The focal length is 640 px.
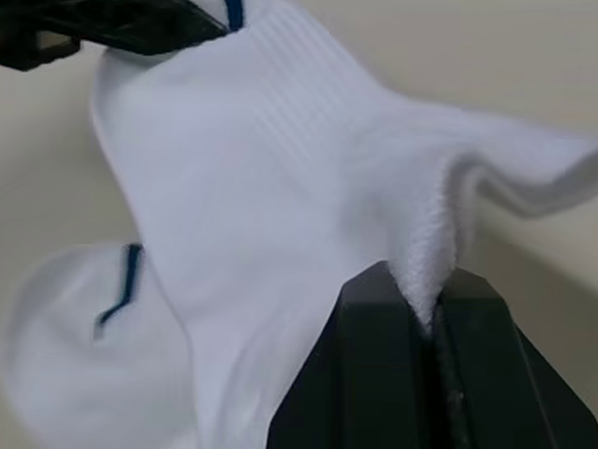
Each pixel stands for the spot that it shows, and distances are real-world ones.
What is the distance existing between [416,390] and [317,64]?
0.14 meters

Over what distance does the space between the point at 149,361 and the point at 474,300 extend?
205 mm

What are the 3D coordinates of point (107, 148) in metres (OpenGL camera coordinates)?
(-0.066, 0.026, -0.228)

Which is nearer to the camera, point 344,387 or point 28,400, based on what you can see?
point 344,387

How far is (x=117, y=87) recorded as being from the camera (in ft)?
0.79

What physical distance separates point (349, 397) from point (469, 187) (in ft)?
0.12

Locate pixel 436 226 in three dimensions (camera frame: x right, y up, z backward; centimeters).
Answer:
(1.8, 0.0, -8.0)

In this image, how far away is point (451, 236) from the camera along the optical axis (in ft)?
0.26

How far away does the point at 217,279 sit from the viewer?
0.16m

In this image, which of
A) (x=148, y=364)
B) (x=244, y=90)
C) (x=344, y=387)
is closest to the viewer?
(x=344, y=387)

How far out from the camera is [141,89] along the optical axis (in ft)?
0.76

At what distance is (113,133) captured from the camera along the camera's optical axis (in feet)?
0.75

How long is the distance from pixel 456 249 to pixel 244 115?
0.407 feet

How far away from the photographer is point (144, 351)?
26.1 cm

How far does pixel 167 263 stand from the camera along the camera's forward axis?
7.00 inches

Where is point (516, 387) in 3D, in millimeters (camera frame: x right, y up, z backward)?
(22, -16, -63)

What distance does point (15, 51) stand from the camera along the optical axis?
0.825 ft

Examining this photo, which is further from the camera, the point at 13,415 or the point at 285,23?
the point at 13,415

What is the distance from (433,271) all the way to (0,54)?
0.750 ft

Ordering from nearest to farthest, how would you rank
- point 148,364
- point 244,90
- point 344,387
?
point 344,387 < point 244,90 < point 148,364

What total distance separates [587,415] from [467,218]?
30mm

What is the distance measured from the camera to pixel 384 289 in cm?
7.6

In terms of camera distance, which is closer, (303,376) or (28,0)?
(303,376)
